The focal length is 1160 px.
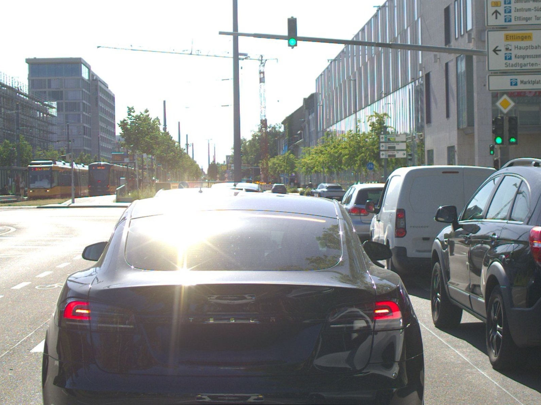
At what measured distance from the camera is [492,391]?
27.9 feet

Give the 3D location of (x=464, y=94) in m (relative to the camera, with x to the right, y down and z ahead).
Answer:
(12.39, -6.87, 74.31)

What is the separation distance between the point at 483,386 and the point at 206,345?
3.90 m

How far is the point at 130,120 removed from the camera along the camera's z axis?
7388 centimetres

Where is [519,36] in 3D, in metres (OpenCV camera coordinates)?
(7.05, -4.69, 32.96)

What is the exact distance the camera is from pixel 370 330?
5.38 metres

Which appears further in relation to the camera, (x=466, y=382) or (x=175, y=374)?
(x=466, y=382)

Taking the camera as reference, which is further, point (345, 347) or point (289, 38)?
point (289, 38)

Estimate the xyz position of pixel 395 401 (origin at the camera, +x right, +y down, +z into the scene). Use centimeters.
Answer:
(57, 90, 530)

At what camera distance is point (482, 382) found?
886cm

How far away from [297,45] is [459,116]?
146ft

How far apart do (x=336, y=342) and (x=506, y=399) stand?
11.0ft

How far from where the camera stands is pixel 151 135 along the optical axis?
74.2 m

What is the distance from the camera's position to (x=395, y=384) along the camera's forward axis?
5.31 m

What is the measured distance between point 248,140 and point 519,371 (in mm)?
59681

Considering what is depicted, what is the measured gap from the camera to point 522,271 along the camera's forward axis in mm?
8859

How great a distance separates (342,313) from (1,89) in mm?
28821

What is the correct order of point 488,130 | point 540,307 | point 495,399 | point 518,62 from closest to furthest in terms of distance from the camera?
point 495,399 < point 540,307 < point 518,62 < point 488,130

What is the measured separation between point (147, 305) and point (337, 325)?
864mm

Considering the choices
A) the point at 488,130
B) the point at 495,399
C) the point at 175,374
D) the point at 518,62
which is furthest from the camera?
the point at 488,130

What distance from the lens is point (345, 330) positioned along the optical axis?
5.34 m

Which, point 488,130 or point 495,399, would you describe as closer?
point 495,399

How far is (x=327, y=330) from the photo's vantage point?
5.38 meters
